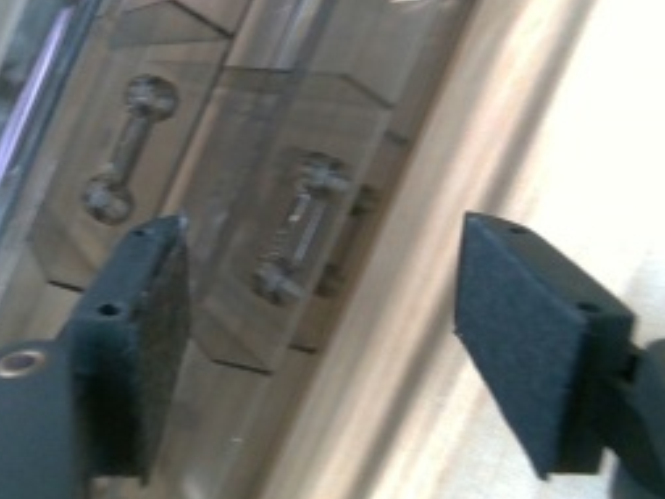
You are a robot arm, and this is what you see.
Pick the nearer of the surface at x=201, y=43 and the surface at x=419, y=403.
=> Closer: the surface at x=201, y=43
What is the distance between the drawer handle at x=300, y=227 and the surface at x=605, y=45, measured point to point, in centimeters? No need to be exact.
=> My estimate is 9 cm.
Would you say the drawer handle at x=300, y=227 lies more than 6.9 cm from where the camera is? Reply YES or NO.
=> YES
Which one is closer up, the surface at x=356, y=324 or the surface at x=211, y=311?
=> That's the surface at x=211, y=311.
Could you tell me how far apart the surface at x=356, y=324 and the surface at x=327, y=405 really are, in centimeters? No need to be exact.
=> They're about 3 cm apart.
